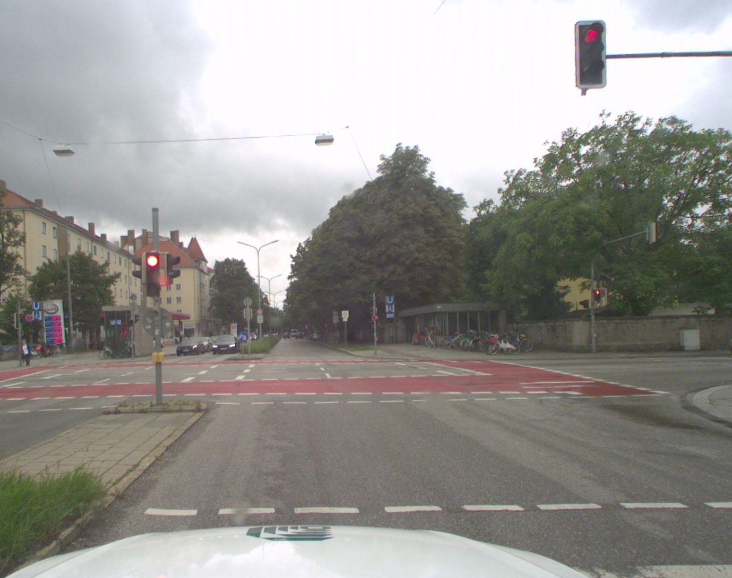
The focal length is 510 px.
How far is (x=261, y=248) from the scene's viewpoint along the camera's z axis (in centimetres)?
5045

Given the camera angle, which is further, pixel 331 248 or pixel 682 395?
pixel 331 248

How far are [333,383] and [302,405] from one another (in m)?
4.56

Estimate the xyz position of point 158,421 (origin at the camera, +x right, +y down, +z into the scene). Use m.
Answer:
(-3.49, 2.18, 8.04)

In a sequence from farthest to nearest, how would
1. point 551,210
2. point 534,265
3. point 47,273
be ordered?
point 47,273 > point 534,265 > point 551,210

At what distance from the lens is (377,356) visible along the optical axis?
102 feet

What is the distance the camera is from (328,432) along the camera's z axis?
7.79 metres

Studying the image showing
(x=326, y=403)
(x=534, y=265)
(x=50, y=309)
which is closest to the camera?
(x=326, y=403)

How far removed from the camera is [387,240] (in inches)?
1927

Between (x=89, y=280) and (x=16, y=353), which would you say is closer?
(x=16, y=353)

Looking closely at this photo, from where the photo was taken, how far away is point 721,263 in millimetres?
29016

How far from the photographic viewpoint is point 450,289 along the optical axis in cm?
5119

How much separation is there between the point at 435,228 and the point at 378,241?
5552mm

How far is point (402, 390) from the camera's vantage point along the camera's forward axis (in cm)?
1321

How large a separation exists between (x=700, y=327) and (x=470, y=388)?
22150 mm

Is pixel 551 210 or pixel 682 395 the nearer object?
pixel 682 395

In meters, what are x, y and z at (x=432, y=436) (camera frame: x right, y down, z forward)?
(0.91, 2.12, 7.53)

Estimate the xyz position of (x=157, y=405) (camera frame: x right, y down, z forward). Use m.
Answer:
(-4.09, 2.26, 9.42)

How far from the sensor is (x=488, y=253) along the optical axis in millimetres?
41148

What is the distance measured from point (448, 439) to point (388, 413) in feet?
7.59

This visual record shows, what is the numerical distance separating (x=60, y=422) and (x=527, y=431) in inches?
309

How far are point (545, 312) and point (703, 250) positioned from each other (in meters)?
8.38

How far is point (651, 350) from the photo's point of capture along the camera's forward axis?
97.5 ft
